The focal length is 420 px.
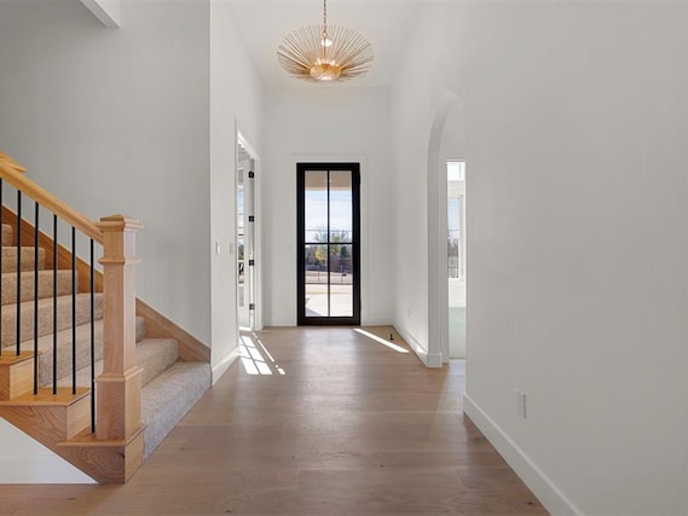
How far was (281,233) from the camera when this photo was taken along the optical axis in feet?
19.4

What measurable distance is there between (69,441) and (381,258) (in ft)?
14.8

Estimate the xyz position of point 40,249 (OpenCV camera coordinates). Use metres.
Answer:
(-2.32, -0.06, 3.15)

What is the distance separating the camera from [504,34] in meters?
2.12

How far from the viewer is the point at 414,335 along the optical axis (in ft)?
14.8

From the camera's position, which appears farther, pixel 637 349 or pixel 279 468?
pixel 279 468

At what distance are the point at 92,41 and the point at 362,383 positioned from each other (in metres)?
3.47

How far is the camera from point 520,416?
1.99 meters

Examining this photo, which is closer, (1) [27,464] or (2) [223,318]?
(1) [27,464]

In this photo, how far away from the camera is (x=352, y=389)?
10.6 feet

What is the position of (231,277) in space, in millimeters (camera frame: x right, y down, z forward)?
(-1063, 183, 3943)

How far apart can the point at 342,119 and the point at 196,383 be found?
13.9 feet

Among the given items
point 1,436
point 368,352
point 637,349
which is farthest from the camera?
point 368,352

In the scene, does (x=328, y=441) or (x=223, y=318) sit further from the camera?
(x=223, y=318)

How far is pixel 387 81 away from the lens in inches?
227

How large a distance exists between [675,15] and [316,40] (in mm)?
3746

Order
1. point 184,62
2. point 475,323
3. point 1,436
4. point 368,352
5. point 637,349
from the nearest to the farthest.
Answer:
1. point 637,349
2. point 1,436
3. point 475,323
4. point 184,62
5. point 368,352

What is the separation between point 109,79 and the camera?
10.8ft

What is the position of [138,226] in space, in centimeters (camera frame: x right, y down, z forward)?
(-101, -15, 203)

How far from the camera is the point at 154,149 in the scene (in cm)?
329

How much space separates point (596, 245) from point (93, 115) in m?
3.57

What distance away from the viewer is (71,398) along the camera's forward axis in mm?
1917

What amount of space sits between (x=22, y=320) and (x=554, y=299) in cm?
270
